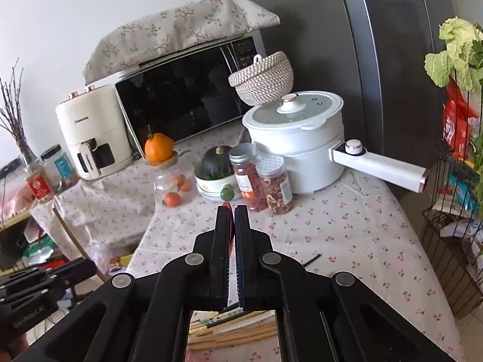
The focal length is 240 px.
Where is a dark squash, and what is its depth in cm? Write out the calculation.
Position in the image: (215, 164)
Opposite edges: (214, 147), (218, 179)
Size in pixels = sqrt((218 - 214)^2 + (179 - 147)^2) = 32 px
Physical size ≈ 8.3 cm
Distance = focal length * physical size / size in pixels = 240 * 8.3 / 32 = 62.3 cm
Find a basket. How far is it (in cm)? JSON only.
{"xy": [264, 81], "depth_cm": 53.7}
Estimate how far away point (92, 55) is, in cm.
50.8
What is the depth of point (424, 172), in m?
0.294
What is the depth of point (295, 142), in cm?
44.3
